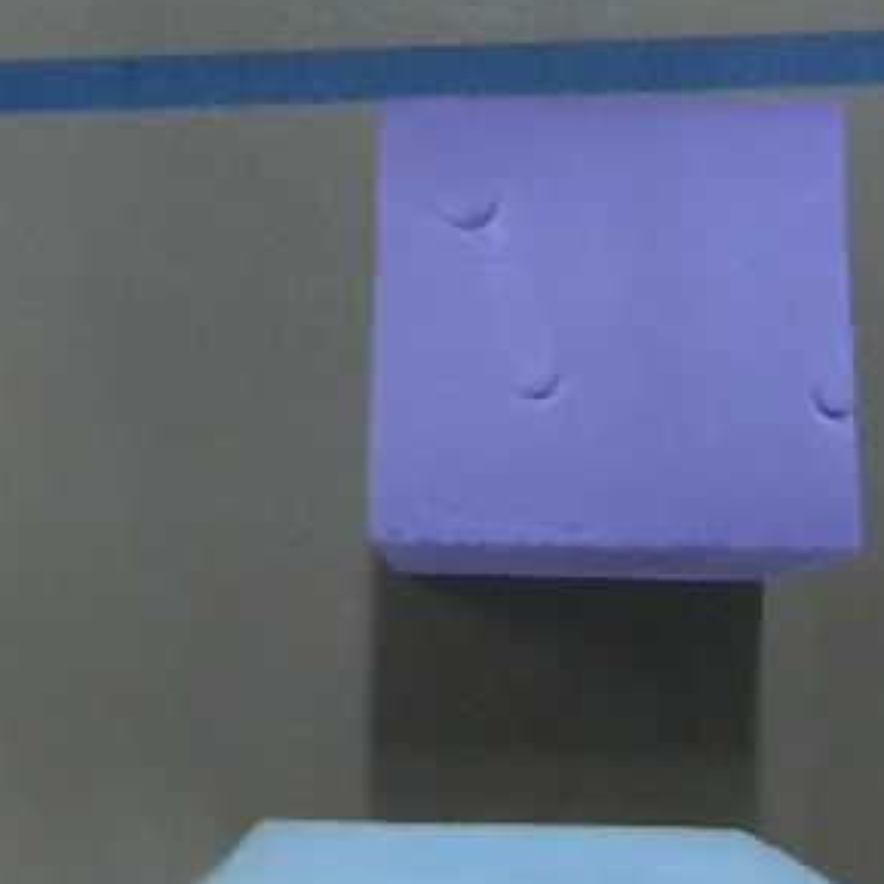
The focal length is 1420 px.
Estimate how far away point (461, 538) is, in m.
0.163
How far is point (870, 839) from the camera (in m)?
0.206
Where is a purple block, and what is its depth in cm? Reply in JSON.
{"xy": [615, 277], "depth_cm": 16.7}
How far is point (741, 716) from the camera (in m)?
0.209
